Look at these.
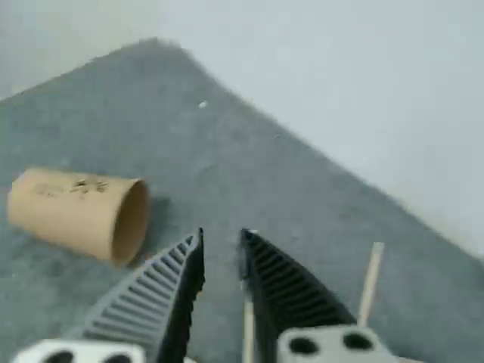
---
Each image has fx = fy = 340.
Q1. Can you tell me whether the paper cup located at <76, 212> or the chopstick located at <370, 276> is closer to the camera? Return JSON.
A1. {"value": "paper cup"}

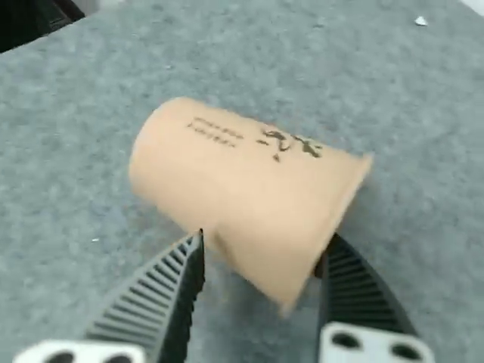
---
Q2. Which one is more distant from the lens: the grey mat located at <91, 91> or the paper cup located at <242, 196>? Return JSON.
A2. {"value": "grey mat"}

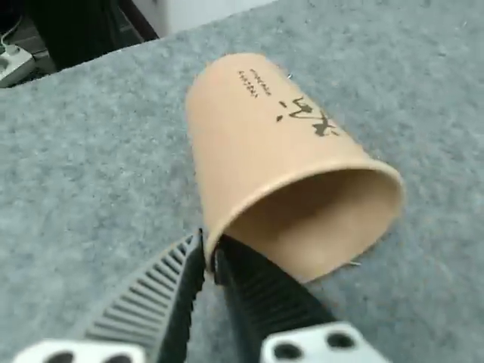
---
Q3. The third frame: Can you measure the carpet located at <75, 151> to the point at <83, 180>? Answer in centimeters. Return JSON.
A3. {"value_cm": 2.0}

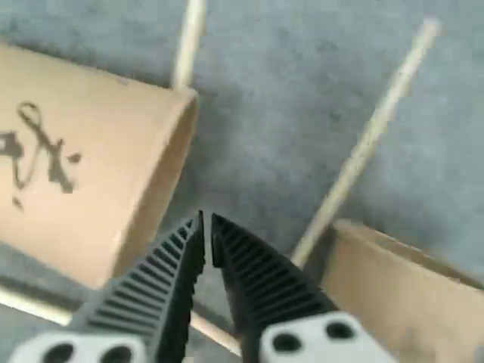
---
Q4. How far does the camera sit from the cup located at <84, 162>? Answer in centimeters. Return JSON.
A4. {"value_cm": 9.9}

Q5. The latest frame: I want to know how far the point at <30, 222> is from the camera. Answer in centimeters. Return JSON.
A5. {"value_cm": 10.4}

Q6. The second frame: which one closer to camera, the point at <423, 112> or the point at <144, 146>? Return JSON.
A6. {"value": "point at <144, 146>"}

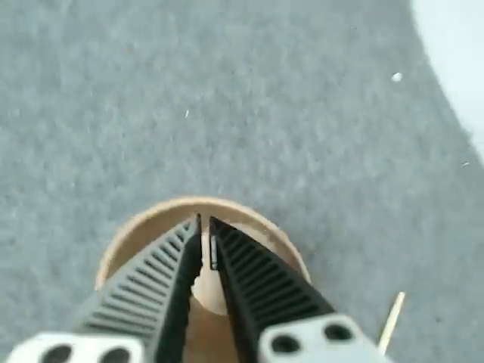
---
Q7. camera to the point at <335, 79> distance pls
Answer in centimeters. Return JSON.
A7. {"value_cm": 27.1}

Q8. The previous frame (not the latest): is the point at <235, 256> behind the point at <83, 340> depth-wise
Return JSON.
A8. {"value": true}

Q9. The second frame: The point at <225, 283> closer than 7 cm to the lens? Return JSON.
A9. {"value": false}

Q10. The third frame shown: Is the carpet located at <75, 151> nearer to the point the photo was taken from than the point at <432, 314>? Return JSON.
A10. {"value": false}

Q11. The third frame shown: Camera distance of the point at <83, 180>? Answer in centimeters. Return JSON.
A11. {"value_cm": 19.5}

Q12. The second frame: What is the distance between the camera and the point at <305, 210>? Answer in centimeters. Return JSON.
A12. {"value_cm": 11.9}

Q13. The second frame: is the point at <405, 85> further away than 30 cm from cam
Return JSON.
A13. {"value": false}

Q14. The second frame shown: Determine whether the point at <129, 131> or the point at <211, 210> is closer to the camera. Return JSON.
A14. {"value": "point at <211, 210>"}

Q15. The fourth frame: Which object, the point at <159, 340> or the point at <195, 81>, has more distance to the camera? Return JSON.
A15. {"value": "point at <195, 81>"}

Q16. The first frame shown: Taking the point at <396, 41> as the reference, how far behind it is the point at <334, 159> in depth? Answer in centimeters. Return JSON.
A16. {"value_cm": 12.2}

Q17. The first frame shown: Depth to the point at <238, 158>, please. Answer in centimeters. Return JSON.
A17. {"value_cm": 39.4}

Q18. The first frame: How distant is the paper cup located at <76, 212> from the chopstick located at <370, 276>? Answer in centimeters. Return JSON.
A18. {"value_cm": 28.5}

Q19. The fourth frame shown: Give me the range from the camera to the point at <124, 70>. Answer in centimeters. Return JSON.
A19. {"value_cm": 16.6}

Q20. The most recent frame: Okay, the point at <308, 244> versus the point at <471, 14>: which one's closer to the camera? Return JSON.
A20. {"value": "point at <308, 244>"}

